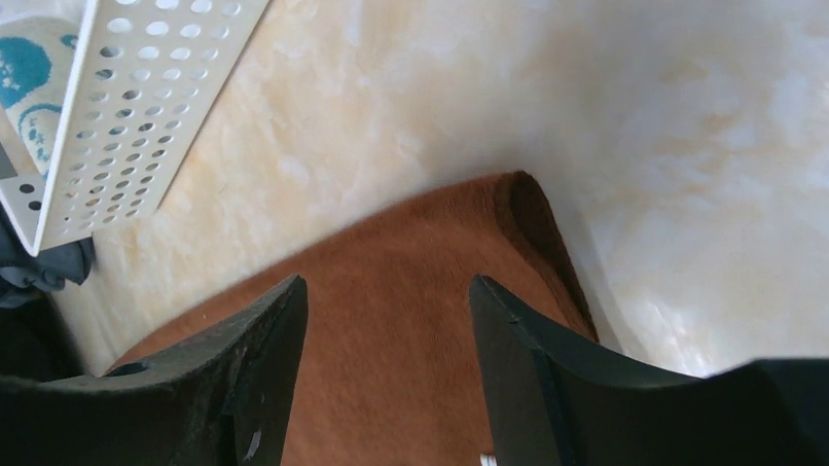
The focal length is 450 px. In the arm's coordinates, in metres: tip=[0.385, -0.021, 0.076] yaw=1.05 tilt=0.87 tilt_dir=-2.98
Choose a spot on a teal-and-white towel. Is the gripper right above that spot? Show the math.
Teal-and-white towel: pixel (26, 44)
Going straight down, the gripper lands at: (461, 249)
Gap right in the picture ≈ -0.299 m
Gap up in the picture ≈ 0.097 m
Picture right, in the arm's axes = (cos(yaw), sin(yaw)) = (cos(1.05), sin(1.05)) = (0.498, 0.867)
Picture up, in the arm's axes = (-sin(yaw), cos(yaw)) = (-0.867, 0.498)
Move = gap right × picture right + gap up × picture up = -0.299 × (0.498, 0.867) + 0.097 × (-0.867, 0.498) = (-0.233, -0.211) m
Target = tip + move = (0.385, -0.021) + (-0.233, -0.211) = (0.152, -0.232) m
Length of the move = √((-0.233)² + (-0.211)²) = 0.314 m
Lined up (within 0.02 m)? 0.314 ≥ 0.02, so no
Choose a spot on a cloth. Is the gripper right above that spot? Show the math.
Cloth: pixel (389, 398)
Going straight down, the gripper lands at: (461, 249)
Gap right in the picture ≈ -0.045 m
Gap up in the picture ≈ -0.096 m
Picture right, in the arm's axes = (cos(yaw), sin(yaw)) = (cos(1.05), sin(1.05)) = (0.498, 0.867)
Picture up, in the arm's axes = (-sin(yaw), cos(yaw)) = (-0.867, 0.498)
Move = gap right × picture right + gap up × picture up = -0.045 × (0.498, 0.867) + (-0.096) × (-0.867, 0.498) = (0.061, -0.087) m
Target = tip + move = (0.385, -0.021) + (0.061, -0.087) = (0.446, -0.108) m
Length of the move = √(0.061² + (-0.087)²) = 0.106 m
Lined up (within 0.02 m)? 0.106 ≥ 0.02, so no
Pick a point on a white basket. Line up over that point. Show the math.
White basket: pixel (171, 19)
Going straight down, the gripper lands at: (461, 249)
Gap right in the picture ≈ -0.119 m
Gap up in the picture ≈ 0.094 m
Picture right, in the arm's axes = (cos(yaw), sin(yaw)) = (cos(1.05), sin(1.05)) = (0.498, 0.867)
Picture up, in the arm's axes = (-sin(yaw), cos(yaw)) = (-0.867, 0.498)
Move = gap right × picture right + gap up × picture up = -0.119 × (0.498, 0.867) + 0.094 × (-0.867, 0.498) = (-0.141, -0.056) m
Target = tip + move = (0.385, -0.021) + (-0.141, -0.056) = (0.244, -0.077) m
Length of the move = √((-0.141)² + (-0.056)²) = 0.152 m
Lined up before the move (within 0.02 m)? 0.152 ≥ 0.02, so no
